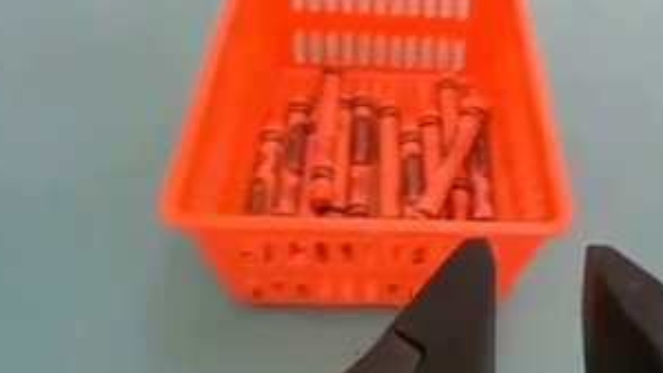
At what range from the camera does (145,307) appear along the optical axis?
0.251 meters

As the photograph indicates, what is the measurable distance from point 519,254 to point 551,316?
4.7 centimetres

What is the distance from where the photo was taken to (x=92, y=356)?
239 millimetres

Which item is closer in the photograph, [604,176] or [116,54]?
[604,176]

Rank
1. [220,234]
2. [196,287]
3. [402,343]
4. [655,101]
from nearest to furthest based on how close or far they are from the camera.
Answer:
1. [402,343]
2. [220,234]
3. [196,287]
4. [655,101]

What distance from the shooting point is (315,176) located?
0.871 feet

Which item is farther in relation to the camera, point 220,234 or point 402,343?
point 220,234

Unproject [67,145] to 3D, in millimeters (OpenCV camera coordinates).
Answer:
(-99, -16, 303)

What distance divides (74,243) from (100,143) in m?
0.049

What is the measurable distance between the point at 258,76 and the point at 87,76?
85 mm

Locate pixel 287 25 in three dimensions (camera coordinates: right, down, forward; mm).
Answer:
(-18, -69, 315)

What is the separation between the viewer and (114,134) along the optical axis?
0.307m

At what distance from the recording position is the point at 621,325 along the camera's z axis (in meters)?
0.076

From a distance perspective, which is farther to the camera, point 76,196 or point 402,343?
point 76,196

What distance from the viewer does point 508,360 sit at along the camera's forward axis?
22.9 cm

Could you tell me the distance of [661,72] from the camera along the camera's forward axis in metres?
0.329

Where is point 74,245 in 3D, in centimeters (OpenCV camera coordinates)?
(-8.6, 2.0, 26.9)

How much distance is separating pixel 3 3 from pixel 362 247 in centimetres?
25.1

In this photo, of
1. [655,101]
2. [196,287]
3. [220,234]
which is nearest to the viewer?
[220,234]

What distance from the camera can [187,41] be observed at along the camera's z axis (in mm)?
349

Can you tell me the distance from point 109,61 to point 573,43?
21.7 centimetres

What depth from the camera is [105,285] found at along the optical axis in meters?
0.257

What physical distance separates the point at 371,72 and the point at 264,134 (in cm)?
6.0
